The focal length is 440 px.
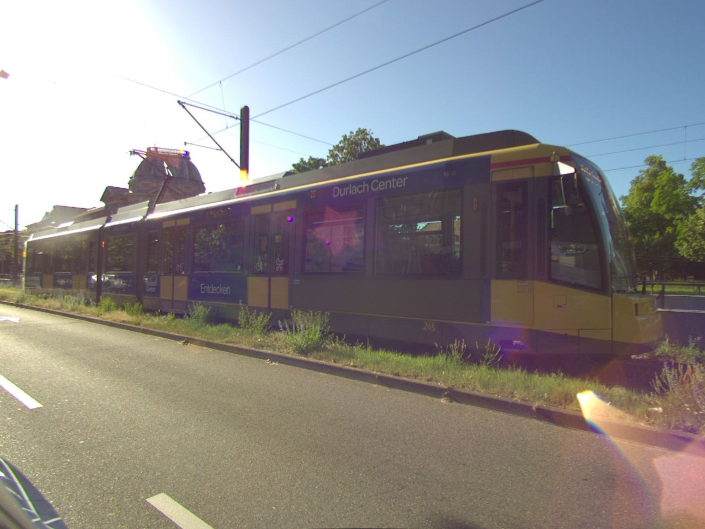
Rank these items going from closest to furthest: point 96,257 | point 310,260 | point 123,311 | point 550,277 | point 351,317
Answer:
point 550,277 → point 351,317 → point 310,260 → point 123,311 → point 96,257

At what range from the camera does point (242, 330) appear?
967 cm

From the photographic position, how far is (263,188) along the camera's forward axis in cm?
960

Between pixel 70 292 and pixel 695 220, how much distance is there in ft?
111

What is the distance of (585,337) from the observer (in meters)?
5.39

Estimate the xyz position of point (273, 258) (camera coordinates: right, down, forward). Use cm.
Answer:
(-159, -11, 896)

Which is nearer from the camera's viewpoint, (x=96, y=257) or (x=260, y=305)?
(x=260, y=305)

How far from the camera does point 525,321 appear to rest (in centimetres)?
571

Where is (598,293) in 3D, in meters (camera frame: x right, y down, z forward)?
(3.29, 0.37, 5.78)

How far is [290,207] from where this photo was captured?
8.66 metres

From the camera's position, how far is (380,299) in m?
7.03

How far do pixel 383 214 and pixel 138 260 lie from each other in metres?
8.12

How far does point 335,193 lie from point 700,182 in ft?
213

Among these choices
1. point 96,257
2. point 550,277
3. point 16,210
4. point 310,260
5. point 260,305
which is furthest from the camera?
point 16,210

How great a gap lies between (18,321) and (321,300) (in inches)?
431

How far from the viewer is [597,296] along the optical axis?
561 cm

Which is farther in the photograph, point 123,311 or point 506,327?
point 123,311

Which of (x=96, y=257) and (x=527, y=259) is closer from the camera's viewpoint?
(x=527, y=259)

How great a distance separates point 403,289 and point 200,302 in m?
6.09

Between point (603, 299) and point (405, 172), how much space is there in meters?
3.31

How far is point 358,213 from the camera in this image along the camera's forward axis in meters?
10.4

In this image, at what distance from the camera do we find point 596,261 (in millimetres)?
6733

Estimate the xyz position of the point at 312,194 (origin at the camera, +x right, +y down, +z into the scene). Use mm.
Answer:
(-736, -1275, 8217)
